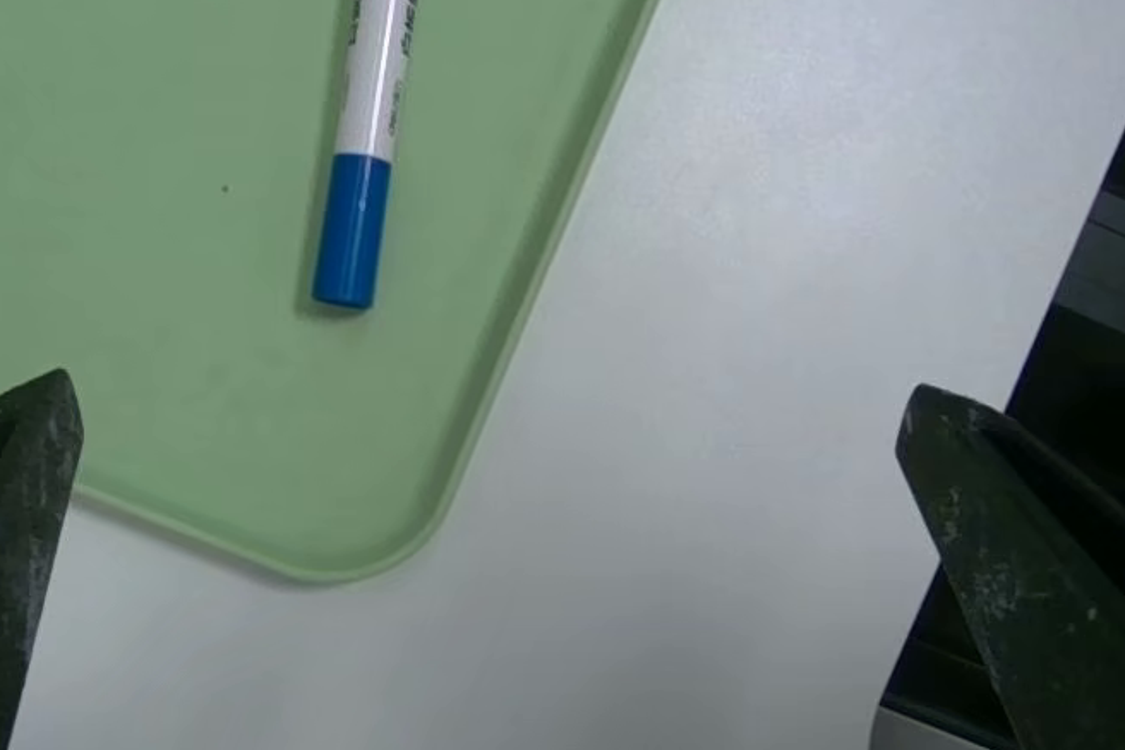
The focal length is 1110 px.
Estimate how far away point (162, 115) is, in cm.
29.5
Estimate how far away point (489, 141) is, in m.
0.30
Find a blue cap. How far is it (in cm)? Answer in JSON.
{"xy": [355, 201], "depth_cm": 28.5}
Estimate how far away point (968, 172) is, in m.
0.31
